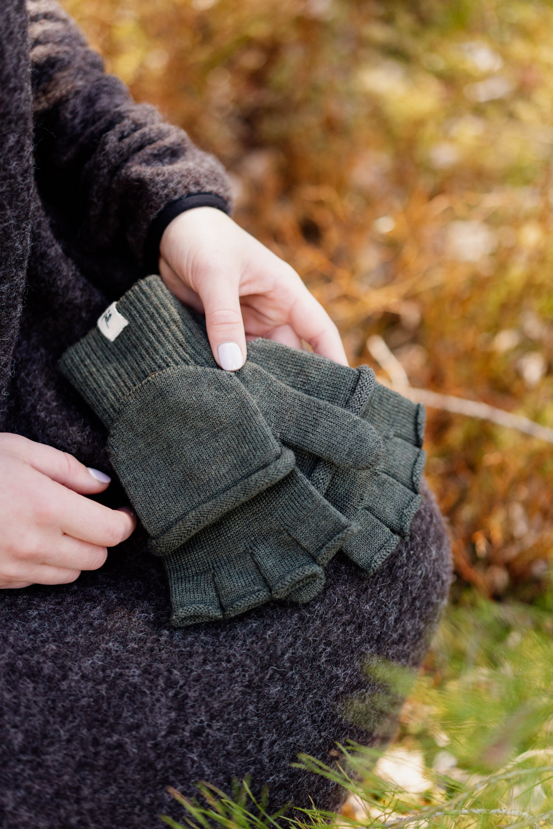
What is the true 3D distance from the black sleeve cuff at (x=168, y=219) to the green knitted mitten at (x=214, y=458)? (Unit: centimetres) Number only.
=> 15.3
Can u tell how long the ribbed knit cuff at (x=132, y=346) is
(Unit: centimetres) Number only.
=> 7.5
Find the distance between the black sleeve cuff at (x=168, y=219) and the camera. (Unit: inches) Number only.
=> 17.4
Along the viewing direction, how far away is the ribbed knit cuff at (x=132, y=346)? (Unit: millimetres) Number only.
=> 420
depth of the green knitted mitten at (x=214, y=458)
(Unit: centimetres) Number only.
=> 39.0
